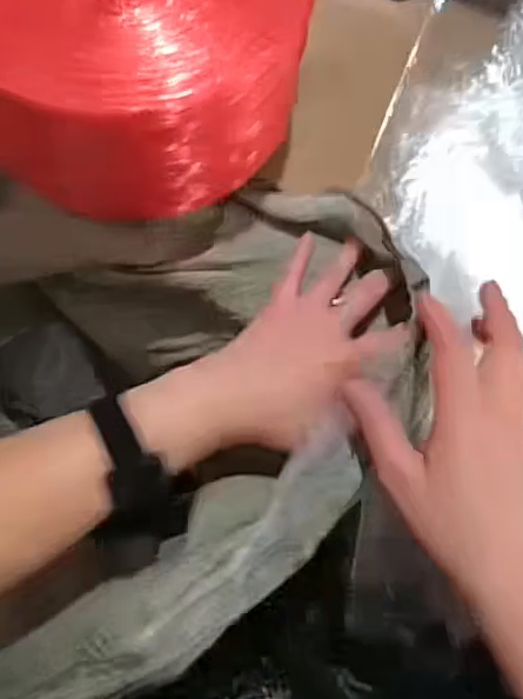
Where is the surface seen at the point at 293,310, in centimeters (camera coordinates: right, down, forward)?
(2.0, -2.7, 43.9)

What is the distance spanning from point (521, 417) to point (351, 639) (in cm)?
19.3

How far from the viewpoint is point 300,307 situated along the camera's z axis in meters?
0.440

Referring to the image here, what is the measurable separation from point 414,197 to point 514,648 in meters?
0.293

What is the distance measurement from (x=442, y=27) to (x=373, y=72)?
66mm

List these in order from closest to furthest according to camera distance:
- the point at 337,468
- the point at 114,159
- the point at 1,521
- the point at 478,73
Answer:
1. the point at 1,521
2. the point at 337,468
3. the point at 114,159
4. the point at 478,73

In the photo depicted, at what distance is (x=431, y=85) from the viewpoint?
0.491 m

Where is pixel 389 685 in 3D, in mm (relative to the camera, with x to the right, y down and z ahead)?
(78, 205, 443)

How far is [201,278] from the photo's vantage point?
1.509ft

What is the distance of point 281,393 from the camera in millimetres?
409

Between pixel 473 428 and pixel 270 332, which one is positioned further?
pixel 270 332

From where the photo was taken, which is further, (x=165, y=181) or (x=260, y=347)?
(x=165, y=181)

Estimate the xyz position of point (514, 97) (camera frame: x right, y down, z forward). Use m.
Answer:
(0.192, -0.193, 0.502)

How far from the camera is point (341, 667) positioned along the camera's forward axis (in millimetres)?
454

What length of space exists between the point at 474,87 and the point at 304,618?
400 mm

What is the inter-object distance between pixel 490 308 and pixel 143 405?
20.8cm

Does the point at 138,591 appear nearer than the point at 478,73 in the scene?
Yes

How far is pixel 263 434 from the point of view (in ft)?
1.319

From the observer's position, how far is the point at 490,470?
0.350 metres

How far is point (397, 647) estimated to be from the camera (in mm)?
446

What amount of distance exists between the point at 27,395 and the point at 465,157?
1.720ft

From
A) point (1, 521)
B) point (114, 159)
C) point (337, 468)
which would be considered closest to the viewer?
point (1, 521)

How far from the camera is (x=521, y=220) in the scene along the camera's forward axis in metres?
0.476
